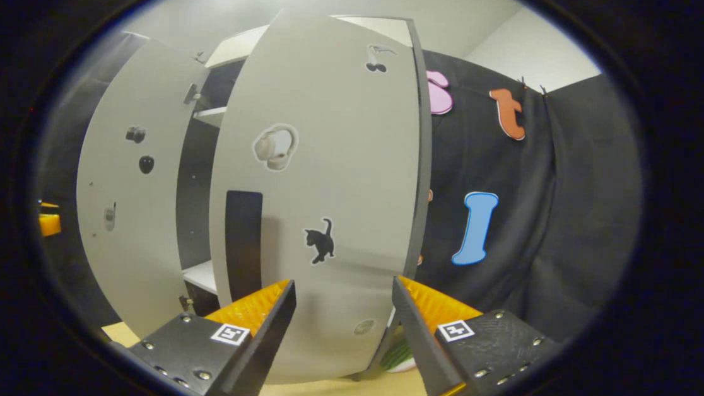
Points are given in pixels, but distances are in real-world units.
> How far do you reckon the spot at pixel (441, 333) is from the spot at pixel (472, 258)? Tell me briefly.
73.4 cm or so.
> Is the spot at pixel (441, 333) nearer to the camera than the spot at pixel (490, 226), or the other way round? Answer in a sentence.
It looks like the spot at pixel (441, 333) is nearer.
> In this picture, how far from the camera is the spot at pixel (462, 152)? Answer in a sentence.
Its depth is about 61.5 cm.
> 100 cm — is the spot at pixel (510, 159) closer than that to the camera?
Yep.
